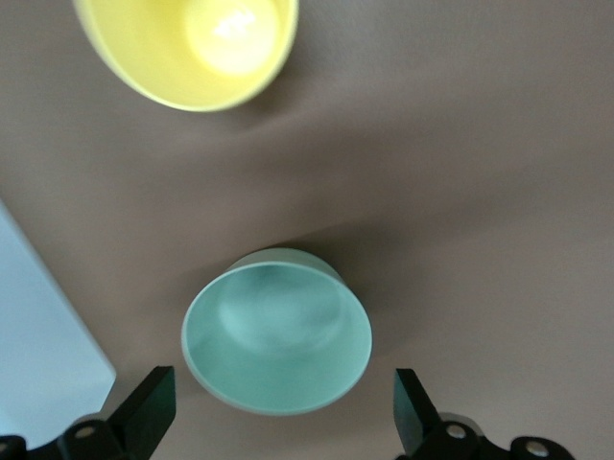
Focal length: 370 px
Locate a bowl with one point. 276,331
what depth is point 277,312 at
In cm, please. 28.3 cm.
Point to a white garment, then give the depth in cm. Not found.
